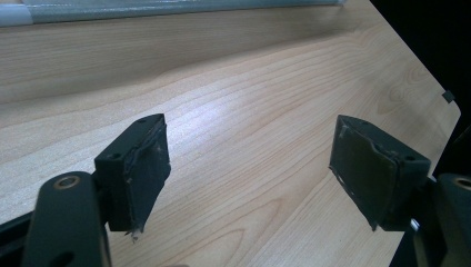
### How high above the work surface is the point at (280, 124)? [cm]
0.0

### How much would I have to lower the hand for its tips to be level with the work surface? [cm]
6.7

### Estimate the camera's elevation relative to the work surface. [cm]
14.7

